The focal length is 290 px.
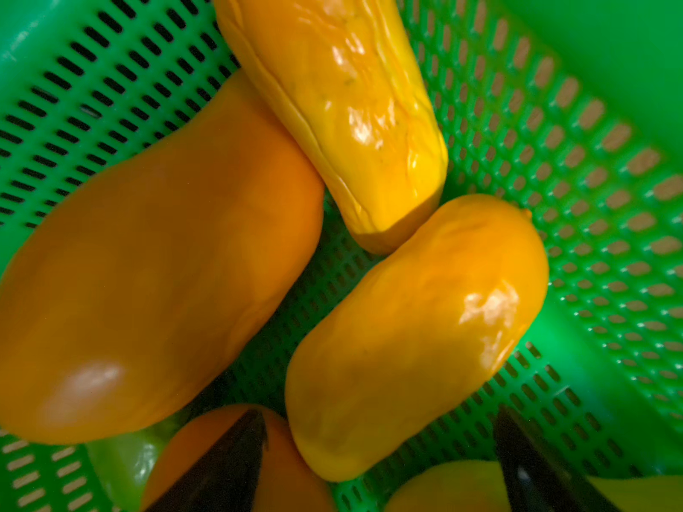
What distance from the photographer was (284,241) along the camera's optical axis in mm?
116

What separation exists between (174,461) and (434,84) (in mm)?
163

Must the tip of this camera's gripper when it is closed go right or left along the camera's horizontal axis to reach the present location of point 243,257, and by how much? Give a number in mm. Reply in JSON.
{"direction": "left", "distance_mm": 46}

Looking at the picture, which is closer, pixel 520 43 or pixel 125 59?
pixel 520 43

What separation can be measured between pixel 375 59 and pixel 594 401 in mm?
150

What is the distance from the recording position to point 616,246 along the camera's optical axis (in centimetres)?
8.2

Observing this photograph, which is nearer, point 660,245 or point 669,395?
point 660,245

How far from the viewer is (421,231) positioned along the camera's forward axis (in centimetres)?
10.2

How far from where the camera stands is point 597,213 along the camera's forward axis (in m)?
0.08

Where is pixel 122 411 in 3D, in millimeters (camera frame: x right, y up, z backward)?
(-68, -46, -98)

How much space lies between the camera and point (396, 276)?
3.88 inches

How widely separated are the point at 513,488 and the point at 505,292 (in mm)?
53

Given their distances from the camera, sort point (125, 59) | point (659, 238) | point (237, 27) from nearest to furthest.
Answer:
1. point (659, 238)
2. point (237, 27)
3. point (125, 59)

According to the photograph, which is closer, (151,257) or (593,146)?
(593,146)

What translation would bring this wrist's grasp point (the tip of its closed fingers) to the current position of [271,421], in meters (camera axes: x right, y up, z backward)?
(-0.040, -0.014, -0.031)

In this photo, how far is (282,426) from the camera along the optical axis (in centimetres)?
12.5

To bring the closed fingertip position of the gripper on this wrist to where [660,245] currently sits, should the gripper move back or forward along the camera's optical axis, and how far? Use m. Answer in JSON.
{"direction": "back", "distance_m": 0.024}

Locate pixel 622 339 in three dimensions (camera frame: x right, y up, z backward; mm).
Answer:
(110, -31, -100)

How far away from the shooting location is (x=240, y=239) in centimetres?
10.7

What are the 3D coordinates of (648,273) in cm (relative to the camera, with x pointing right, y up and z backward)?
(9.5, -0.5, -7.8)

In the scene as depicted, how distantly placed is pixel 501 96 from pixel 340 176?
0.06 meters

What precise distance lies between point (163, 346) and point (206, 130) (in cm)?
7.5

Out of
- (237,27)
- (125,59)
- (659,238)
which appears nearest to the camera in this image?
(659,238)

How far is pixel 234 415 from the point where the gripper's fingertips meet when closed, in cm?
6.1

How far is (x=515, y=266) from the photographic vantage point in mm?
87

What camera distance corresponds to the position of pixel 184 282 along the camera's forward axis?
0.10 metres

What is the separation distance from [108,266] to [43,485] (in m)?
0.10
